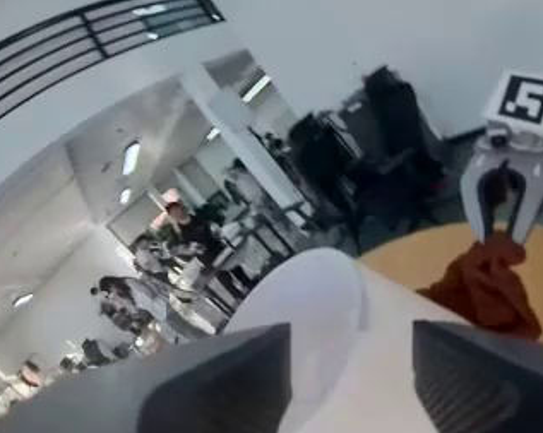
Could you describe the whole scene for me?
This is a tilted view of a bright indoor workspace with white walls, ceiling lights and a railing above. People are gathered around tables in the background, with dark chairs nearby. At the right, a gripper with a black-and-white marker holds a reddish-brown cloth over a round, tan surface.
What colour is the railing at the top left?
Black
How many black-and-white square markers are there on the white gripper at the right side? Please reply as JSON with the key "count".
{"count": 1}
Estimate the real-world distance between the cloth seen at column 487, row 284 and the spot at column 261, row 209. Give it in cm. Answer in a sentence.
As the crow flies, the cloth seen at column 487, row 284 to the spot at column 261, row 209 is 272 cm.
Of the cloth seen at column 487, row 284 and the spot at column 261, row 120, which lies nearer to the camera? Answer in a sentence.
Weighing the cloth seen at column 487, row 284 against the spot at column 261, row 120 for camera distance, the nearer is the cloth seen at column 487, row 284.
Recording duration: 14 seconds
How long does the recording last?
The recording lasts 14 seconds.
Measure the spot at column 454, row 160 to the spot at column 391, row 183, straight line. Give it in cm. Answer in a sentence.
Going straight from the spot at column 454, row 160 to the spot at column 391, row 183 covers 96 cm.
